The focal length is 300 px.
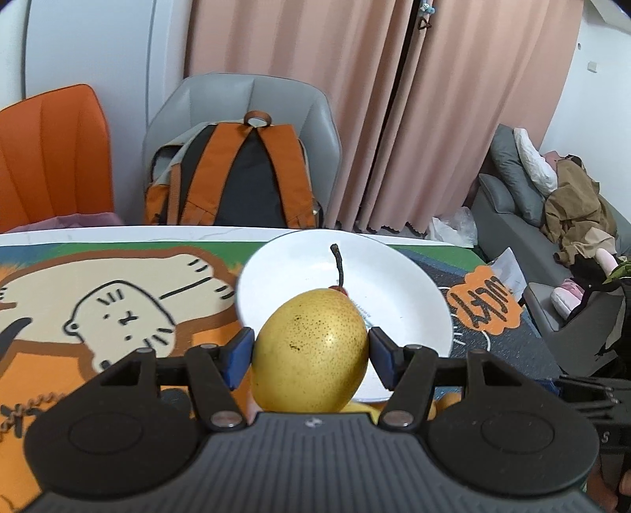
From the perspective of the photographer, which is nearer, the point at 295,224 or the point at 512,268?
the point at 295,224

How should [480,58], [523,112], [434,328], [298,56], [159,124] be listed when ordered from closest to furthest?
[434,328] < [159,124] < [298,56] < [480,58] < [523,112]

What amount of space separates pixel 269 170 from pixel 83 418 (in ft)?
1.915

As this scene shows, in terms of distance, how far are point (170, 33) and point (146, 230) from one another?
2.369 ft

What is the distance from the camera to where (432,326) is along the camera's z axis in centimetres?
27.1

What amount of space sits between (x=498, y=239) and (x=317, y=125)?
151.6 centimetres

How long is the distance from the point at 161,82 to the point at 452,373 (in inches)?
37.69

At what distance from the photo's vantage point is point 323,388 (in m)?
0.114

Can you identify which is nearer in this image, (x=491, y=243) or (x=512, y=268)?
(x=512, y=268)

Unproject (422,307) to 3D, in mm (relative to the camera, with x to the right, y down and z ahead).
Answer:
(117, 47, 295)

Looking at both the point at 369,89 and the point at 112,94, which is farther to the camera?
the point at 369,89

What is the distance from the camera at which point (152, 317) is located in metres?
0.248

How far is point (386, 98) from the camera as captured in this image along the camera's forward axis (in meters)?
1.256

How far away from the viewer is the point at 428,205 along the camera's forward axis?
5.955 ft

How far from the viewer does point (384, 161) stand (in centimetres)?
149.7

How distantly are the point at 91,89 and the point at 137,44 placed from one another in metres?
0.188

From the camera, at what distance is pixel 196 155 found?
55.3 cm

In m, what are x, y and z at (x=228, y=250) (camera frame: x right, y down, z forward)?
(-0.101, -0.015, 0.344)

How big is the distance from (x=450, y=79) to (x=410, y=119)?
0.350 meters

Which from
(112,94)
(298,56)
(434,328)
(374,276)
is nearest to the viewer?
(434,328)

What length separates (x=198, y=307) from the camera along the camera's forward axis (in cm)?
27.1

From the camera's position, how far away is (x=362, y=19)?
998 millimetres

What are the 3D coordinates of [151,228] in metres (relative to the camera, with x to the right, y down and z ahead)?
(-0.213, -0.045, 0.345)
